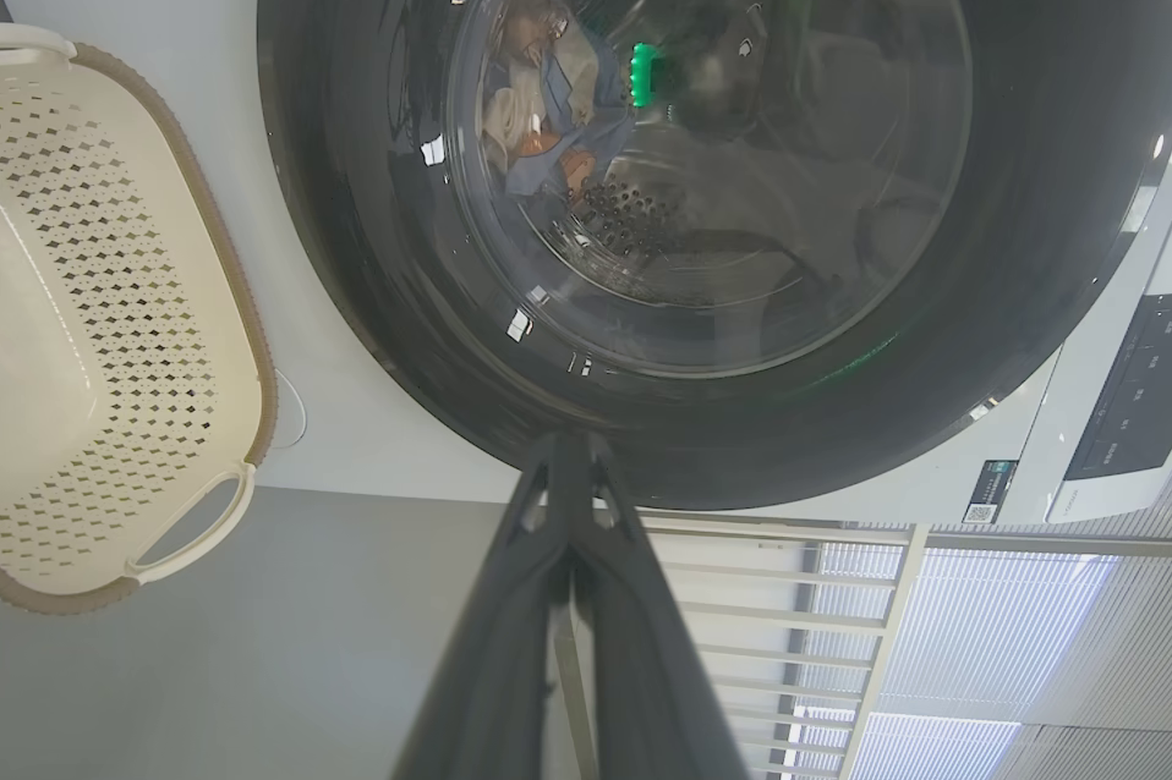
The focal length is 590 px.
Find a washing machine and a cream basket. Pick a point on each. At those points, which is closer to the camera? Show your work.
Washing machine: pixel (808, 201), depth ≈ 35.0 cm
Cream basket: pixel (40, 402), depth ≈ 39.6 cm
Depths: 35.0 < 39.6
Closer to the camera: washing machine
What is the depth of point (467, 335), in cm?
37.5
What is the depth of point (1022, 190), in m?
0.287
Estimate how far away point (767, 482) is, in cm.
37.9
